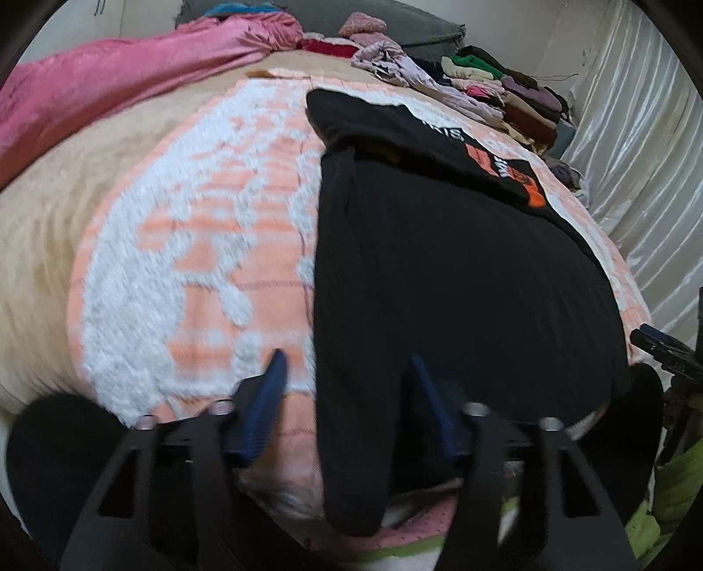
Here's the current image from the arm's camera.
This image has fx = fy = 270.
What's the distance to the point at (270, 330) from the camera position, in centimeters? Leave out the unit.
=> 12.8
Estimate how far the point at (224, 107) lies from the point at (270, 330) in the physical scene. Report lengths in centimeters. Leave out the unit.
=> 31.8
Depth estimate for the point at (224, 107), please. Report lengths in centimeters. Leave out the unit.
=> 26.6
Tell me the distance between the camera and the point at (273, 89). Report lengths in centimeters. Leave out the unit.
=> 36.3
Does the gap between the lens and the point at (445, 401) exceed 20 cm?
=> No
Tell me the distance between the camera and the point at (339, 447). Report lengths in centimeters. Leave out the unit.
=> 9.9
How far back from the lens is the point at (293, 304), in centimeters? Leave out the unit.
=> 13.7
